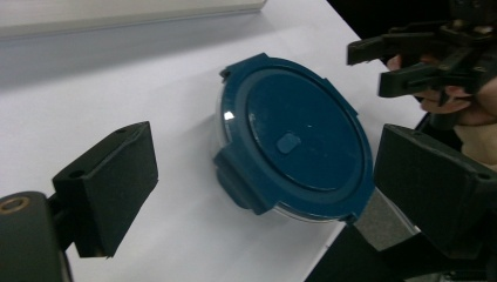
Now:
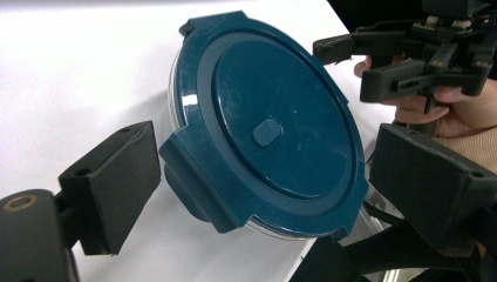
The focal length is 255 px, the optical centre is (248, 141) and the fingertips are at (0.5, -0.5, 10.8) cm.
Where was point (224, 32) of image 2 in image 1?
[252, 71]
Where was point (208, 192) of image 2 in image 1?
[247, 186]
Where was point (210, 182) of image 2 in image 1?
[249, 181]
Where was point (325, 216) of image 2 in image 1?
[338, 204]
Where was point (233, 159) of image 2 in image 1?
[264, 163]
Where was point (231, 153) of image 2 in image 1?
[262, 159]
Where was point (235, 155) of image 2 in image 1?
[265, 161]
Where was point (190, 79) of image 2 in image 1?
[230, 109]
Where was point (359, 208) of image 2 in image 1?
[368, 199]
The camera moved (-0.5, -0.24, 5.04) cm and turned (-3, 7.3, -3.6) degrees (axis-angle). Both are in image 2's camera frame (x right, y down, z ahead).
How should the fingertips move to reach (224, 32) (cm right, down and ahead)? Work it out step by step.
In image 1: (252, 71)
Lens distortion: small
Without the rotation = (252, 71) rotated by (3, -7.3, 3.6) degrees = (224, 55)
Shift in y = 55 - 32 = 23 px
Pixels from centre = 55 - 141 = -86 px
Depth = (focal length × move down - pixels from centre × move ahead) / shift = (255 × (-0.24) - (-86) × 5.04) / 23 = (-61.2 - (-433.44)) / 23 = 372.24 / 23 = 16.2 cm
Right of the camera = (x - centre x) × depth / focal length = (224 - 248) × 16.2 / 255 = -1.5 cm
Down from the camera = (y - centre y) × depth / focal length = (32 - 141) × 16.2 / 255 = -6.9 cm
From the fingertips = (right, down, depth) - fingertips = (-1.5, -6.9, 16.2) - (0.5, -0.5, 10.8) = (-2.0, -6.4, 5.4) cm
Would the fingertips close on that exact spot? no
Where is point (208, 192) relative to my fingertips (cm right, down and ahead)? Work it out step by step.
In image 1: (247, 186)
Lens distortion: small
Without the rotation = (247, 186) rotated by (3, -7.3, 3.6) degrees = (212, 172)
Shift in y = 172 - 192 = -20 px
Pixels from centre = 172 - 141 = 31 px
Depth = (focal length × move down - pixels from centre × move ahead) / shift = (255 × (-0.24) - 31 × 5.04) / (-20) = (-61.2 - 156.24) / (-20) = -217.44 / (-20) = 10.9 cm
Right of the camera = (x - centre x) × depth / focal length = (208 - 248) × 10.9 / 255 = -1.7 cm
Down from the camera = (y - centre y) × depth / focal length = (192 - 141) × 10.9 / 255 = 2.2 cm
From the fingertips = (right, down, depth) - fingertips = (-1.7, 2.2, 10.9) - (0.5, -0.5, 10.8) = (-2.2, 2.7, 0.1) cm
Would the fingertips close on that exact spot? no
